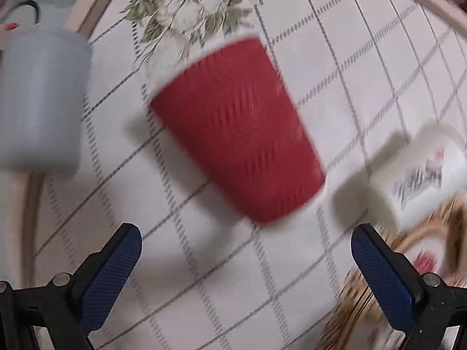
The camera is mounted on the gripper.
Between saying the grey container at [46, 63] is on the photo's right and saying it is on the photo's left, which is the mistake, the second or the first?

the first

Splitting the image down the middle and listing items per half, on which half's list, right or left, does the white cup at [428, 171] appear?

right

